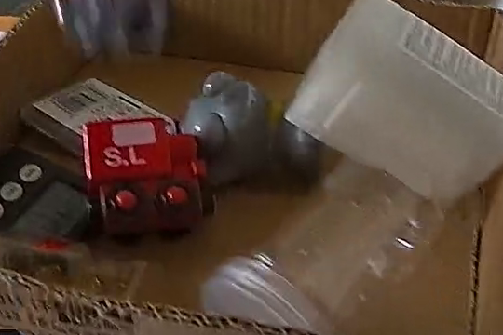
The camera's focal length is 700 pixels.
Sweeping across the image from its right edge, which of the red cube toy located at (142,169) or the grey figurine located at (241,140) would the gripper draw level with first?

The grey figurine.

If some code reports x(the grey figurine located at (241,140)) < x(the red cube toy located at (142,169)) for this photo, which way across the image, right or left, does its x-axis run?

Left.

